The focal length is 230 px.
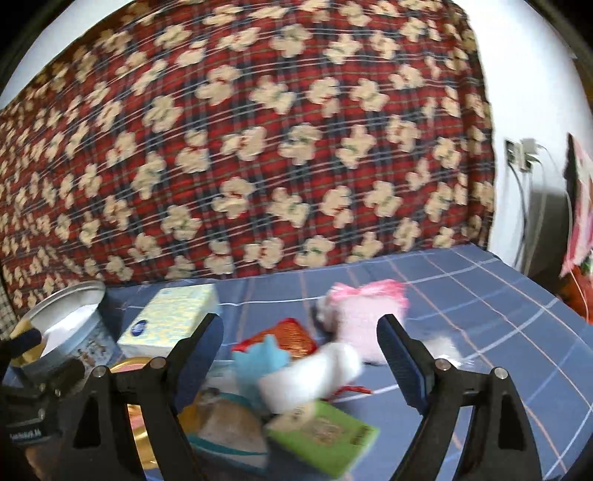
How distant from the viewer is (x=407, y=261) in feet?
1.392

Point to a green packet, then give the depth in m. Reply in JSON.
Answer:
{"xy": [326, 437], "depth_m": 0.118}

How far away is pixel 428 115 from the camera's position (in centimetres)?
34.3

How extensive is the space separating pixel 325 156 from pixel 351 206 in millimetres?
106

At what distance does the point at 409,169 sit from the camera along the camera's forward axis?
1.291ft

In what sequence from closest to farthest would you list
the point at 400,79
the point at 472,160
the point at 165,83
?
the point at 165,83
the point at 400,79
the point at 472,160

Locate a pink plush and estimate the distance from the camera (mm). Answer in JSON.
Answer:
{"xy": [367, 311], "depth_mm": 213}

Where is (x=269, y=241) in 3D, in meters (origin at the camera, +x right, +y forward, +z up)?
(-0.056, 0.424, 0.026)

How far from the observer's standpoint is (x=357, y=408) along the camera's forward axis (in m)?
0.161

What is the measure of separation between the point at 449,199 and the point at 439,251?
124mm

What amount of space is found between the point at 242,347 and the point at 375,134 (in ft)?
1.348

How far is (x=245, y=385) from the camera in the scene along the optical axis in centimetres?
15.7

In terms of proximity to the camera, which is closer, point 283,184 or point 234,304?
point 234,304

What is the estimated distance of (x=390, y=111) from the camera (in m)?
0.351

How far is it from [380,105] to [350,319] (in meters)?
0.389

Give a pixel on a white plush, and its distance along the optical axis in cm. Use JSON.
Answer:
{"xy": [315, 374], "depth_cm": 14.9}

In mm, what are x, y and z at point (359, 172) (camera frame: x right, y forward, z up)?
(112, 395, 154)

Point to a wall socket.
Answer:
[523,152]

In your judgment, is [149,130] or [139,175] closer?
[149,130]

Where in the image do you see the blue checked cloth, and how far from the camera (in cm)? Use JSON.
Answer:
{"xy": [482, 315], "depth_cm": 23.6}

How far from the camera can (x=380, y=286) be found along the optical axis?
261 millimetres

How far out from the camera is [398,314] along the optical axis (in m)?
0.212

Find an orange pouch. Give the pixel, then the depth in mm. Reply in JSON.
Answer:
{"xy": [289, 337], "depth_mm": 222}
